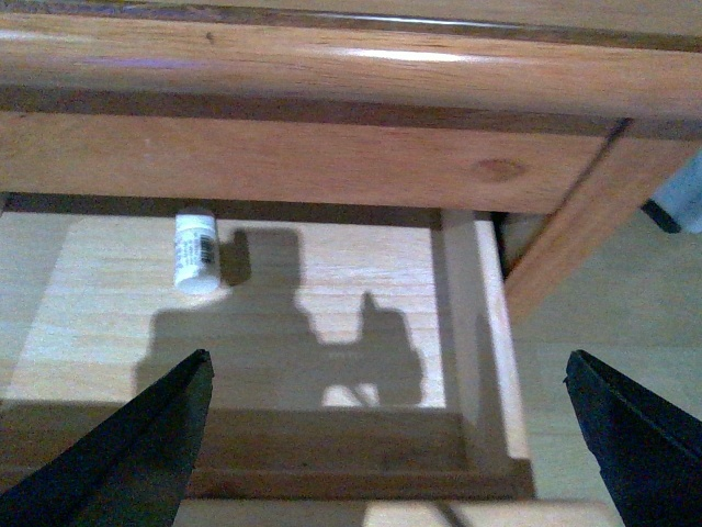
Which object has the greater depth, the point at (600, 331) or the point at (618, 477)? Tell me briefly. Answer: The point at (600, 331) is further.
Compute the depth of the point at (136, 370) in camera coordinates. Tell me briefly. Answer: Its depth is about 28.3 centimetres.
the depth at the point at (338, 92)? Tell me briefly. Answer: Depth: 13.3 centimetres.
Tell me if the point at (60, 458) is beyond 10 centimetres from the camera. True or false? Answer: false
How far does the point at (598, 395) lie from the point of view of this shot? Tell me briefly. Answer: Around 9.0 centimetres.
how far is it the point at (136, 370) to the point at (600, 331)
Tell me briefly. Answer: My estimate is 61.1 centimetres.
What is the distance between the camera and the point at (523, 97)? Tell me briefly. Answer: 13.4 centimetres.
